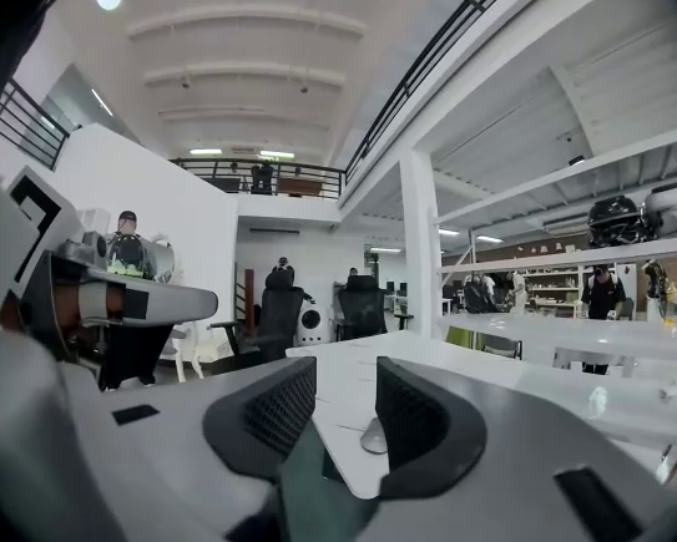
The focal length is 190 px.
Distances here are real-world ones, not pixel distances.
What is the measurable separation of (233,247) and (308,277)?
8.741 ft

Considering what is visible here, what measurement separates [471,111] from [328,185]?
3347mm

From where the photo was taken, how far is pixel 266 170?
366.6 cm

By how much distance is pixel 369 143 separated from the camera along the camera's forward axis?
113.84 inches

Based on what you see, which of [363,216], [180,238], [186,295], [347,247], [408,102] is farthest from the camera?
[347,247]

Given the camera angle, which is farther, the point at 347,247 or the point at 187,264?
the point at 347,247

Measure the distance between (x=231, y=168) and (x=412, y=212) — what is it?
13.407 ft

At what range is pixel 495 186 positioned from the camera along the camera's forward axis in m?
2.323

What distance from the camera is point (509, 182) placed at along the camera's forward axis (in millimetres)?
2135

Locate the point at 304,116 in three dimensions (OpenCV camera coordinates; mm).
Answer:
(-1039, -4551, 4588)

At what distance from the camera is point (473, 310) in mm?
1465

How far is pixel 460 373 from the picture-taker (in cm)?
50.0

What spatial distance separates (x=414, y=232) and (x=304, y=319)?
1.287m

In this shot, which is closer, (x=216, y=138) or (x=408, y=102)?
(x=408, y=102)

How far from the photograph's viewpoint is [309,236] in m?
4.688

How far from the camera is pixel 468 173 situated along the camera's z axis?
2171 mm

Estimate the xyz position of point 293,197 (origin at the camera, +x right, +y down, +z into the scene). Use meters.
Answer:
(-0.933, -1.509, 3.686)

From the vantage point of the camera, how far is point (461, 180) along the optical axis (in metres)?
2.359

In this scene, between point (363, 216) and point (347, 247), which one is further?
point (347, 247)

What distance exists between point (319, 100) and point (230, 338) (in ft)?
19.084

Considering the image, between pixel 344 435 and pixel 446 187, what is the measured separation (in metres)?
2.918

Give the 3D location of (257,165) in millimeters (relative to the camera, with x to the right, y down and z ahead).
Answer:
(-1852, -2379, 3757)

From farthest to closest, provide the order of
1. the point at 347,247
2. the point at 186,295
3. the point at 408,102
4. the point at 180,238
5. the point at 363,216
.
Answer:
the point at 347,247, the point at 363,216, the point at 180,238, the point at 408,102, the point at 186,295
